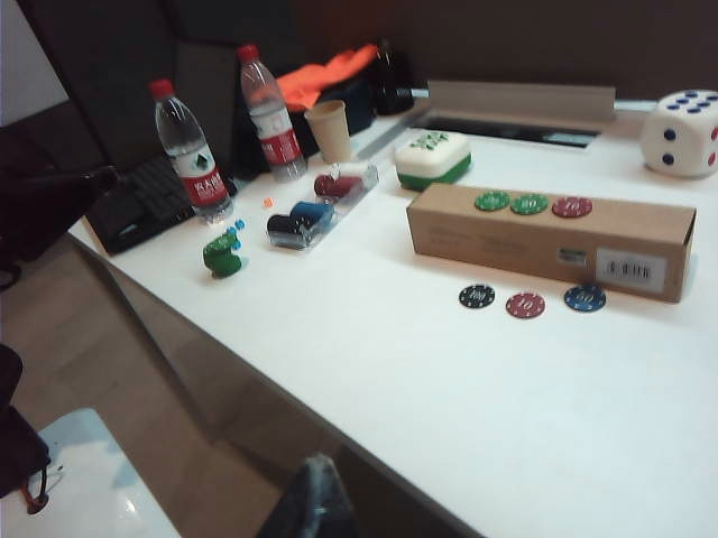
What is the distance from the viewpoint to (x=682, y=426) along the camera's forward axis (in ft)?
1.267

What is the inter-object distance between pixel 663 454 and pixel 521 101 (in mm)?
671

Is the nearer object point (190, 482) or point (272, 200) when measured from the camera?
point (272, 200)

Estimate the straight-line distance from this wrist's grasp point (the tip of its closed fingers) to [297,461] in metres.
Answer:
1.350

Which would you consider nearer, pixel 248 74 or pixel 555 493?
pixel 555 493

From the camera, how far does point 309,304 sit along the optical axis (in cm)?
61.9

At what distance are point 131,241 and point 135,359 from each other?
3.812 feet

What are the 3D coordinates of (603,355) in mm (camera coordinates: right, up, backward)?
(211, -79, -456)

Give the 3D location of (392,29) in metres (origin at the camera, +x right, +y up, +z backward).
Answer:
(0.054, 0.485, -1.044)

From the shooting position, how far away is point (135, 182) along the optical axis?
107.4 centimetres

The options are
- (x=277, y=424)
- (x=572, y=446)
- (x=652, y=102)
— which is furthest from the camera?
(x=277, y=424)

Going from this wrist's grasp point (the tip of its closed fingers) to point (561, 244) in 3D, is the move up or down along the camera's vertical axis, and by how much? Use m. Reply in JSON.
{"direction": "up", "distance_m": 0.060}

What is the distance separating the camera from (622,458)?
14.89 inches

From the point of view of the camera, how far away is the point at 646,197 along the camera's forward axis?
62.8 cm

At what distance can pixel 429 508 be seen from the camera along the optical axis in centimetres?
39.6

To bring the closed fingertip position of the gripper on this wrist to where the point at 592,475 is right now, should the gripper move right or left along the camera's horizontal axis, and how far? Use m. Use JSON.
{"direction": "right", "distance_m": 0.174}

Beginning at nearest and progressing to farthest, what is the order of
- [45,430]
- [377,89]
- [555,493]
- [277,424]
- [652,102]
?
[555,493] < [45,430] < [652,102] < [377,89] < [277,424]

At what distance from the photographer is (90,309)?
7.328 ft

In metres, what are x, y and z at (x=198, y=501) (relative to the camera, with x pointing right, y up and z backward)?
(-0.431, -0.603, -1.319)

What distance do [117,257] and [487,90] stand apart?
0.706 m

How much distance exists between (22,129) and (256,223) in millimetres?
2214

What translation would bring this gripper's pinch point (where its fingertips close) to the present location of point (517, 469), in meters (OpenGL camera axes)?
(0.125, -0.117, -0.295)

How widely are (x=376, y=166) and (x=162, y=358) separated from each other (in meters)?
0.810

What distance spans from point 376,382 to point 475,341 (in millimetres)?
106

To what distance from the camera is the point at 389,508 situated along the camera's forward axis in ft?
3.865

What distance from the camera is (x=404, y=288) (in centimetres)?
59.9

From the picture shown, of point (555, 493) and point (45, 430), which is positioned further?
point (45, 430)
